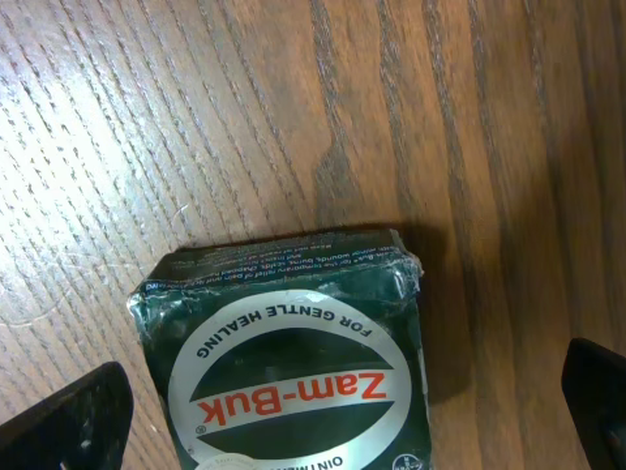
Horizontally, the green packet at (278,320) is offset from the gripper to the left.
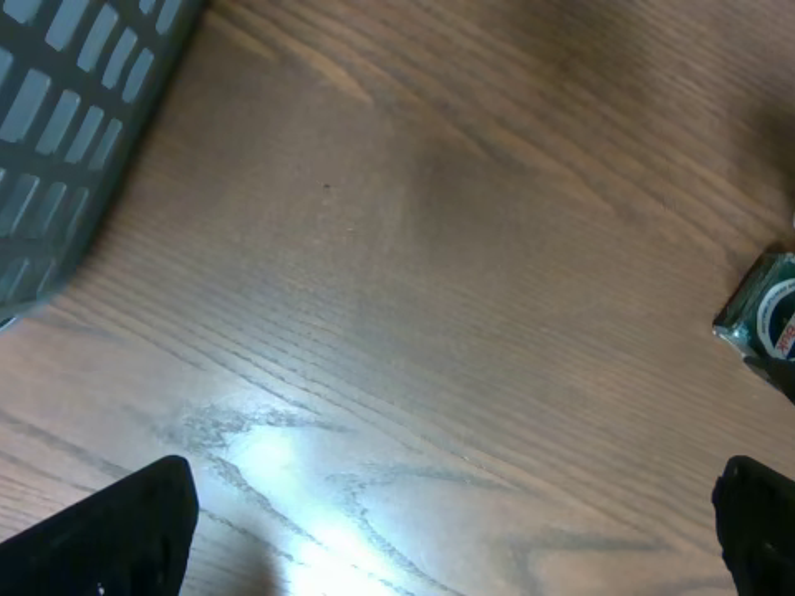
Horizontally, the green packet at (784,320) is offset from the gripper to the right.
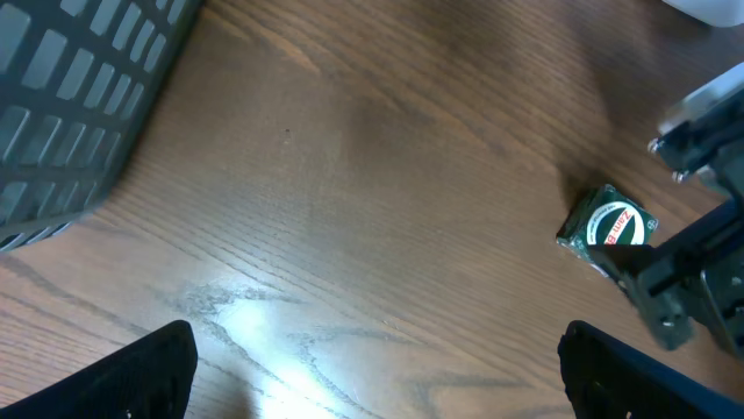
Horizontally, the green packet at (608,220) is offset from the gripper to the right.
